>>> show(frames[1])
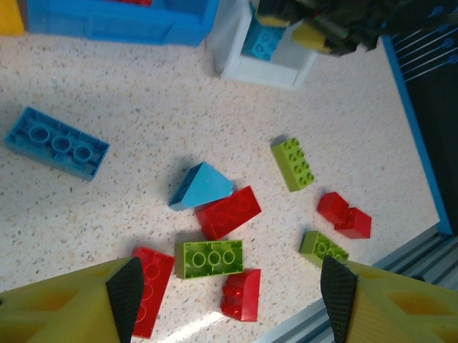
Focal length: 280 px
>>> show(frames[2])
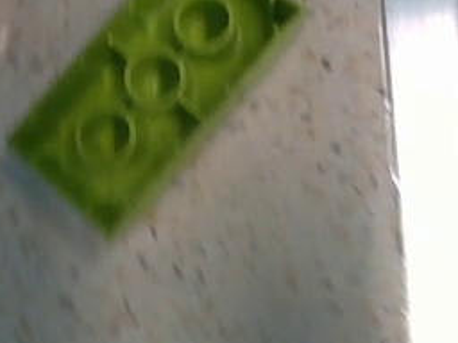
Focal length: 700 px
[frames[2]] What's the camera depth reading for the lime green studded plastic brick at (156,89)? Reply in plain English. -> Roughly 5.9 inches.
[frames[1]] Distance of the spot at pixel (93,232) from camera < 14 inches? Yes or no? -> Yes.
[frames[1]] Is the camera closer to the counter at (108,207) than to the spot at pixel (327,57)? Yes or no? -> Yes.
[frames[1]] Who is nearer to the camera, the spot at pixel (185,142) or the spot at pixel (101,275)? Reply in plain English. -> It looks like the spot at pixel (101,275) is nearer.
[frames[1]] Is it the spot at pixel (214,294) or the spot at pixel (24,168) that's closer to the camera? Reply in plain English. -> The spot at pixel (24,168) sits closer.
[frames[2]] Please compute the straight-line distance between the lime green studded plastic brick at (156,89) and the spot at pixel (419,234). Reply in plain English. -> Around 2.7 inches, point to point.
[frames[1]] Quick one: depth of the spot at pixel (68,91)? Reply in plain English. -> Roughly 9.6 inches from the viewpoint.
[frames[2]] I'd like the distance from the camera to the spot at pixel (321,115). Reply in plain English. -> About 6.5 inches from the camera.
